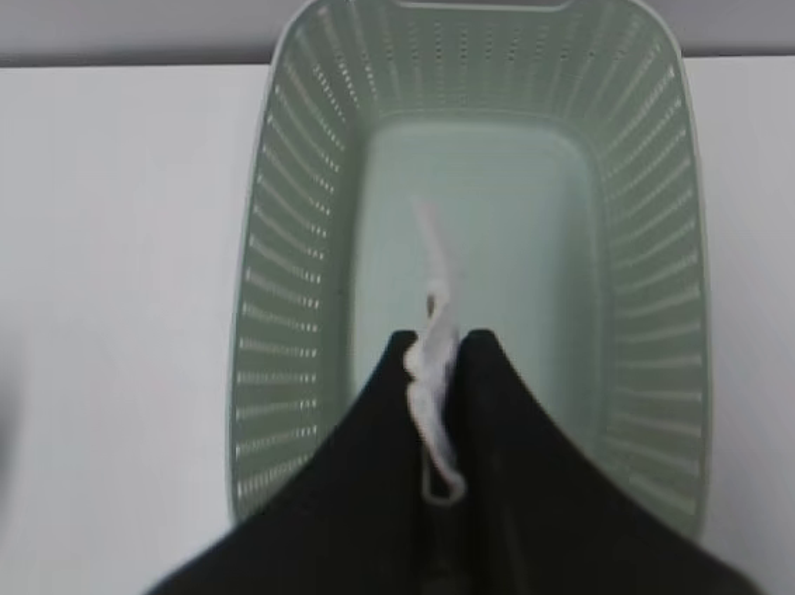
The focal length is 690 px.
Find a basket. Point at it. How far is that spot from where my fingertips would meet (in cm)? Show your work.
Where the fingertips would meet: at (445, 386), depth ≈ 12.1 cm
Basket: at (288, 282), depth ≈ 27.9 cm
Forward = object depth - fingertip depth = 27.9 - 12.1 = 15.8 cm
Right of the fingertips ≈ -6.5 cm
Down from the fingertips ≈ -0.9 cm
Total distance = √(forward² + right² + down²) = √(15.8² + (-6.5)² + (-0.9)²) = 17.1 cm
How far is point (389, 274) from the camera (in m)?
0.31
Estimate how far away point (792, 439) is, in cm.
29.1
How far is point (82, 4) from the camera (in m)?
0.30
